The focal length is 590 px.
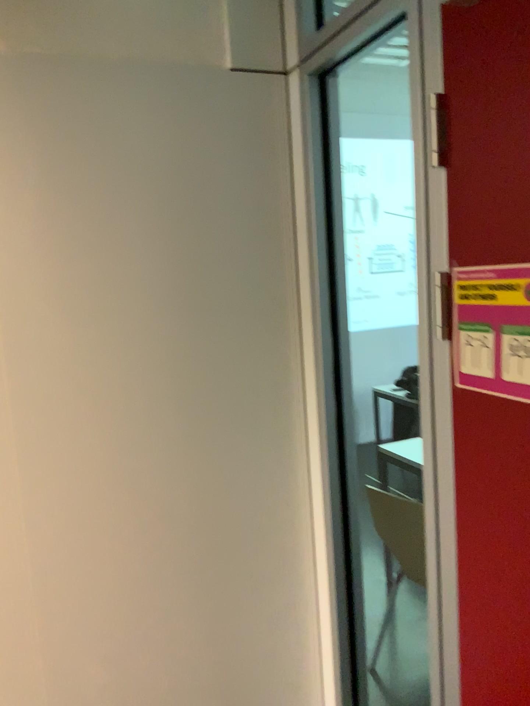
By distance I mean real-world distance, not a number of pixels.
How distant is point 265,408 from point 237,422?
0.08 meters

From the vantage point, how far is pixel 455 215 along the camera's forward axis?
3.28 feet

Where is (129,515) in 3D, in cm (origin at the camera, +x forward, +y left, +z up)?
(145, 33, -42)

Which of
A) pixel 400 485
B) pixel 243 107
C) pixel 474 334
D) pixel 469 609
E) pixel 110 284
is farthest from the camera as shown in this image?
pixel 400 485

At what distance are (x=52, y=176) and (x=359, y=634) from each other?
144cm

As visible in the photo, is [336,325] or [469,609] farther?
[336,325]

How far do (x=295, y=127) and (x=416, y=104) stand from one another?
538 mm

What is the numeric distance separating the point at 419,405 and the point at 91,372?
75 centimetres

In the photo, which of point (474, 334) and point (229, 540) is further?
point (229, 540)

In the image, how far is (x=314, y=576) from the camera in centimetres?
167

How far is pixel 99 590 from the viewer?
1438 mm

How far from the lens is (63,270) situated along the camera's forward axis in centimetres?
135

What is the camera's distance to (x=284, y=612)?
1643mm

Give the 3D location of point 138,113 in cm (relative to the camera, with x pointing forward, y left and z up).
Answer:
(138, 30, 55)

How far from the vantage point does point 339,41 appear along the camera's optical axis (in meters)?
1.29

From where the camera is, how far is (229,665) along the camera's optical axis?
1.59 meters

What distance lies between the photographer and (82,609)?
143 cm

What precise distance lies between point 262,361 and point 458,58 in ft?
2.79

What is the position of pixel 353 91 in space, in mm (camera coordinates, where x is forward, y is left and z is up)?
(1614, -246, 699)

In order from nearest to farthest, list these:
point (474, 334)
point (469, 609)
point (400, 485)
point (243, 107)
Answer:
point (474, 334) < point (469, 609) < point (243, 107) < point (400, 485)

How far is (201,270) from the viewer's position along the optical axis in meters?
1.47

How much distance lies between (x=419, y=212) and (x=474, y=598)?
0.71 metres
